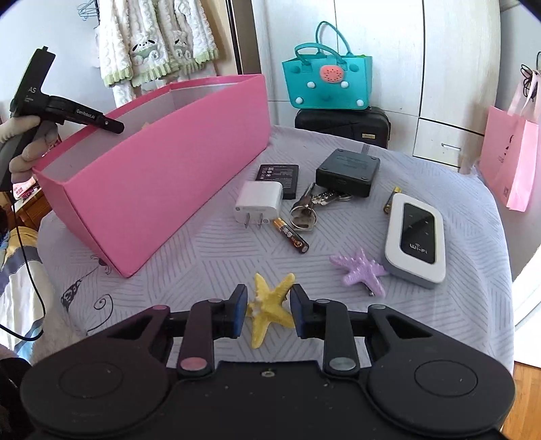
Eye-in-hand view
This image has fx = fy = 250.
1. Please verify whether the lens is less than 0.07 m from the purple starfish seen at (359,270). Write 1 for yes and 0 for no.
0
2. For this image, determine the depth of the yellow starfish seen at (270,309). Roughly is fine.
I'd say 0.13 m.
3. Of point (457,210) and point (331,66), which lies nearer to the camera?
Looks like point (457,210).
